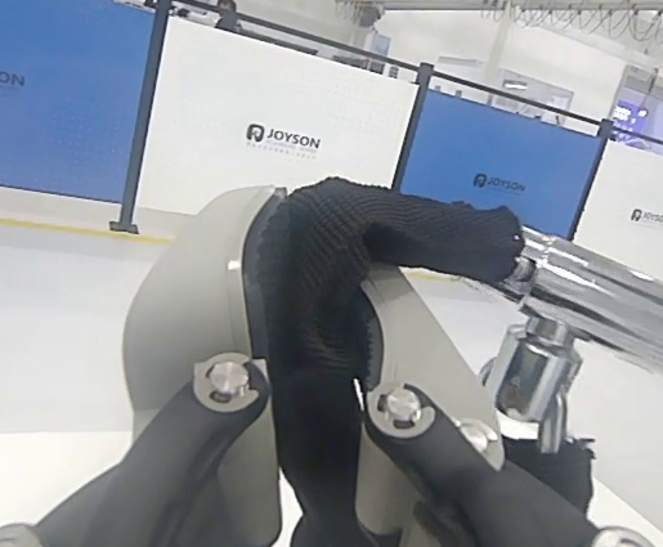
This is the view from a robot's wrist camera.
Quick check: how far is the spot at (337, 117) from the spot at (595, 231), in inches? 77.2
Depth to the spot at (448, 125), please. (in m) 3.535
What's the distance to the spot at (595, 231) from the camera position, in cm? 407.2
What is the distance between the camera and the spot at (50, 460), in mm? 513
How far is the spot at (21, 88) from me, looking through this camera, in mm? 2672
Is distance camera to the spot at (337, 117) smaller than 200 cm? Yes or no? No
